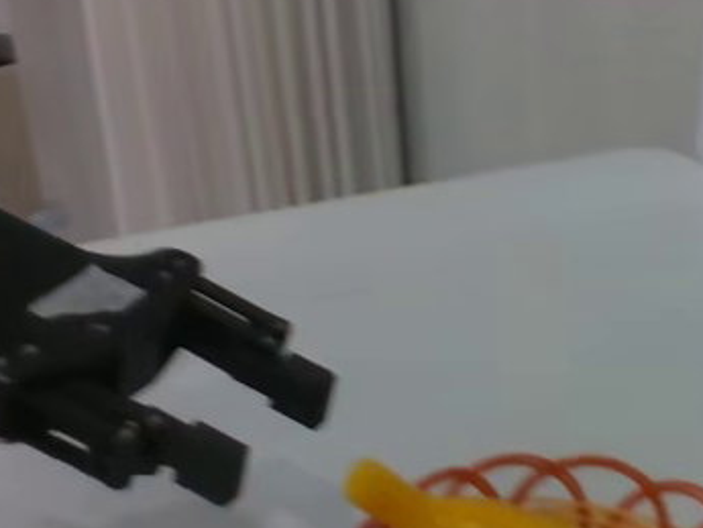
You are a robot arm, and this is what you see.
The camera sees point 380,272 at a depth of 64.2 centimetres.
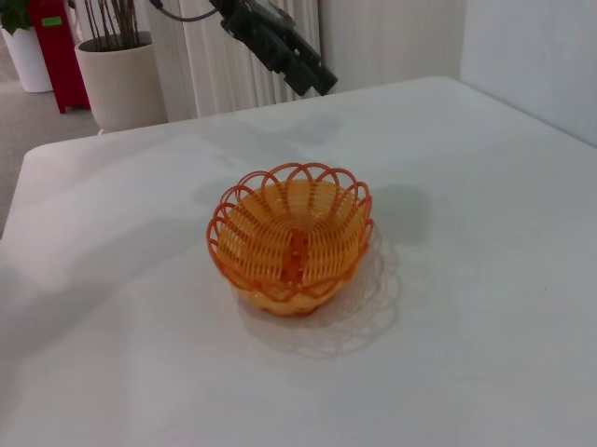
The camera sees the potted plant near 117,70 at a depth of 192.7 centimetres.
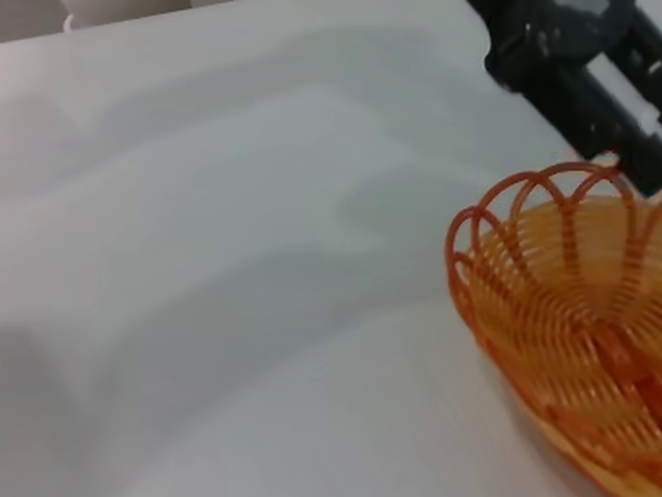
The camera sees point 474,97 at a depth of 57.4 centimetres.
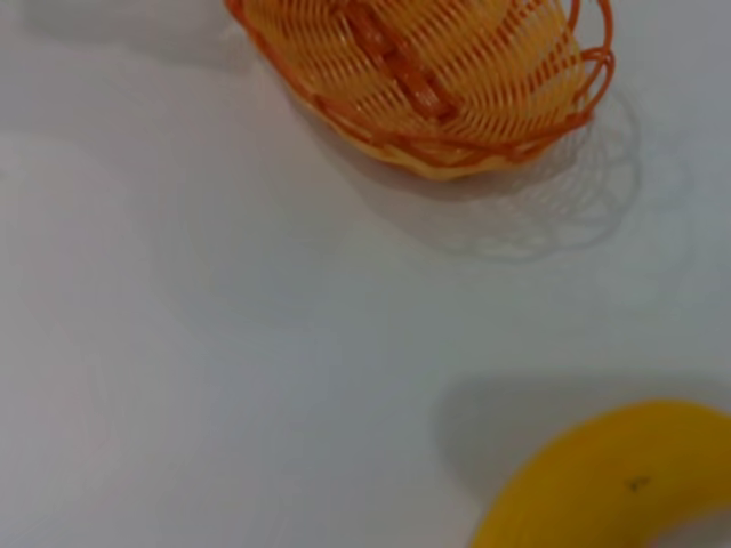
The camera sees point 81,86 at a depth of 29.4 centimetres.
